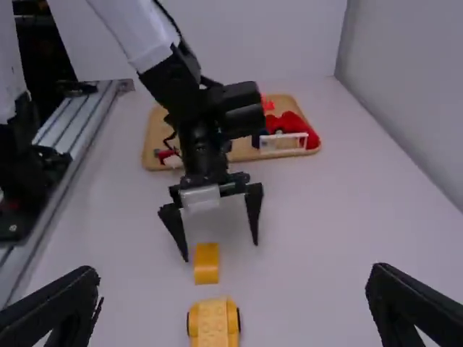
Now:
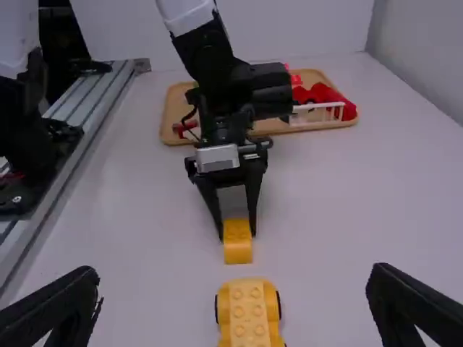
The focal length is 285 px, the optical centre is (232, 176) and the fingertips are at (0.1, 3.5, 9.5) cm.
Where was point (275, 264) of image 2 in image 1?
[238, 284]
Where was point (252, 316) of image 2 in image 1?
[215, 331]
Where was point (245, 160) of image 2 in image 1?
[223, 190]
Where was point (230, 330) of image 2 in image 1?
[198, 342]
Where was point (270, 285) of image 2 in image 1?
[232, 304]
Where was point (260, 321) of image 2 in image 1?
[222, 335]
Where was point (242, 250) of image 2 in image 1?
[210, 271]
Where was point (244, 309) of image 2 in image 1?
[209, 325]
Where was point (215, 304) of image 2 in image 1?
[187, 320]
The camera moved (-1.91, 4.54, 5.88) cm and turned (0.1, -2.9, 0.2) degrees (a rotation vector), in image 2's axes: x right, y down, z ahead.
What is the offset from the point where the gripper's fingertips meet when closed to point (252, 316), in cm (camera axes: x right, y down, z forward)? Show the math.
In image 1: (215, 331)
Lens distortion: small
With the camera's turn undone = (215, 331) rotated by (-0.1, 2.9, -0.2) degrees = (230, 331)
Parallax in x = 230 - 252 = -22 px
Pixels from centre = 230 - 232 = -2 px
Depth = (focal length * move right - pixels from centre * move ahead) / parallax = (285 * (-1.91) - (-2) * 5.88) / (-22) = (-544.35 - (-11.76)) / (-22) = -532.59 / (-22) = 24.2 cm
Right of the camera = (x - centre x) * depth / focal length = (252 - 232) * 24.2 / 285 = 1.7 cm
Down from the camera = (y - centre y) * depth / focal length = (316 - 176) * 24.2 / 285 = 11.9 cm
Offset = (right, down, depth) - fingertips = (1.7, 11.9, 24.2) - (0.1, 3.5, 9.5) = (1.6, 8.4, 14.7) cm
If I closed now, would that point be between the fingertips? no
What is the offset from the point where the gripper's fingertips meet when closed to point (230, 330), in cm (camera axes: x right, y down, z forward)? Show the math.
In image 1: (198, 342)
Lens distortion: small
With the camera's turn undone = (198, 342) rotated by (-0.1, 2.9, -0.2) degrees = (213, 342)
Parallax in x = 213 - 230 = -17 px
Pixels from centre = 213 - 232 = -19 px
Depth = (focal length * move right - pixels from centre * move ahead) / parallax = (285 * (-1.91) - (-19) * 5.88) / (-17) = (-544.35 - (-111.72)) / (-17) = -432.63 / (-17) = 25.4 cm
Right of the camera = (x - centre x) * depth / focal length = (230 - 232) * 25.4 / 285 = -0.2 cm
Down from the camera = (y - centre y) * depth / focal length = (330 - 176) * 25.4 / 285 = 13.7 cm
Offset = (right, down, depth) - fingertips = (-0.2, 13.7, 25.4) - (0.1, 3.5, 9.5) = (-0.3, 10.2, 15.9) cm
If I closed now, would that point be between the fingertips? no
